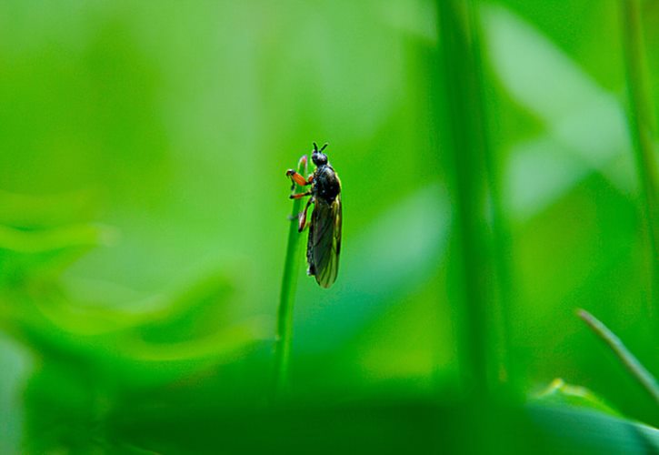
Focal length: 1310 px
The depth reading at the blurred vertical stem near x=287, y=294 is 8.1 centimetres.
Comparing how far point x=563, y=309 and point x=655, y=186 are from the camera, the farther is point x=563, y=309.
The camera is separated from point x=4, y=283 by 9.8 centimetres.
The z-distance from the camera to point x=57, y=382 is 9.8 centimetres.
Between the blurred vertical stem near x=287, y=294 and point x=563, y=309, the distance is 4.2 centimetres.
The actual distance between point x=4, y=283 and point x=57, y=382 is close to 0.8 centimetres.
